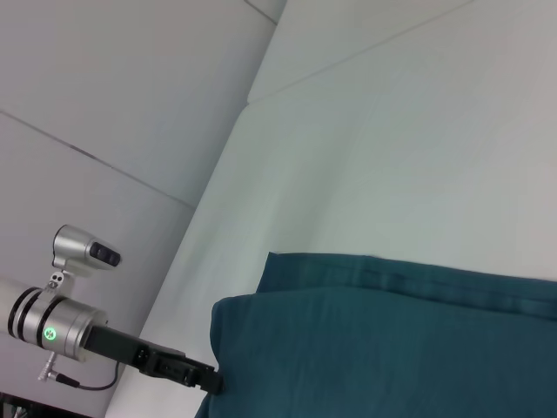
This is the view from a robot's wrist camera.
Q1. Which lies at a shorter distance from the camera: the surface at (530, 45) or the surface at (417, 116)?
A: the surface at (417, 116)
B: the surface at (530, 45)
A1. B

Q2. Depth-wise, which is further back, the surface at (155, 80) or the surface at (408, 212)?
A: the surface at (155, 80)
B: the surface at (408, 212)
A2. A

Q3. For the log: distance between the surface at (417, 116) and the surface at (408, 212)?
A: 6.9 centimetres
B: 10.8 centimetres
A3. B

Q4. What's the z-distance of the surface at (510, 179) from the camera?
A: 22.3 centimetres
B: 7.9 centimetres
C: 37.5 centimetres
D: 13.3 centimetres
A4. C

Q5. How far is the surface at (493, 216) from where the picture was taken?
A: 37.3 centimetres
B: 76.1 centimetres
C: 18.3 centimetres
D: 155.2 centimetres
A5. A

